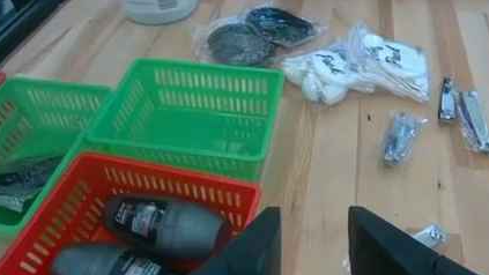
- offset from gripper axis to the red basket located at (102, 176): 0.161 m left, 0.066 m down
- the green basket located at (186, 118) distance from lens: 0.400 m
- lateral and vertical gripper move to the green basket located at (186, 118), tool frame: 0.117 m left, 0.044 m down
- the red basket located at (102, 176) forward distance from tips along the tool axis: 0.185 m
